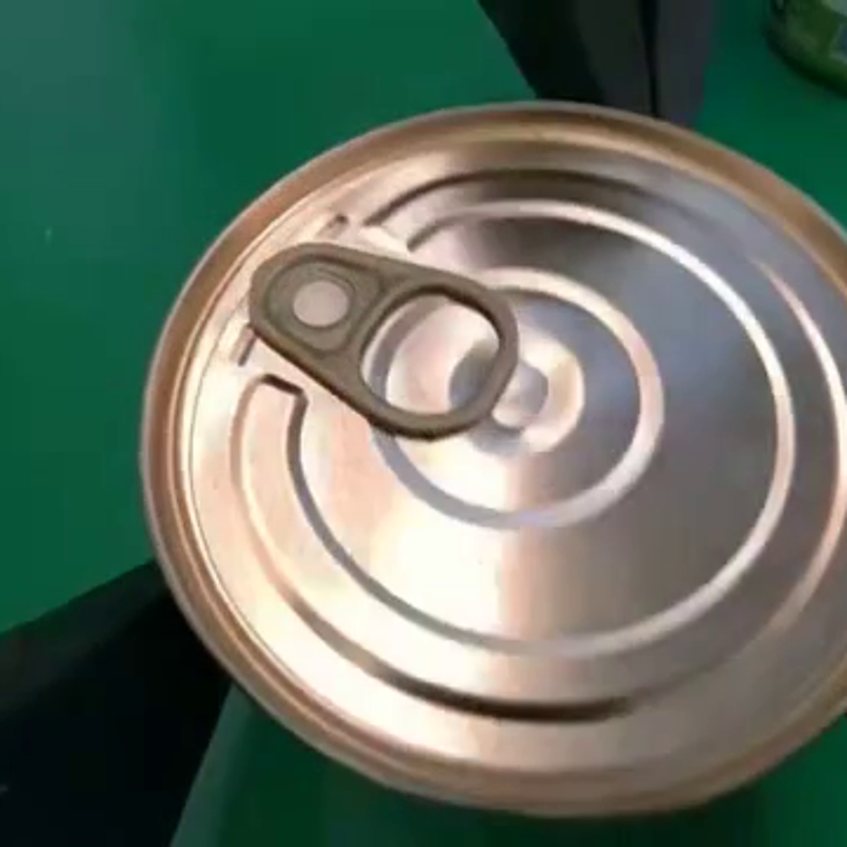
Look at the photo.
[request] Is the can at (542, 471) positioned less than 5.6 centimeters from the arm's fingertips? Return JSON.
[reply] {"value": true}
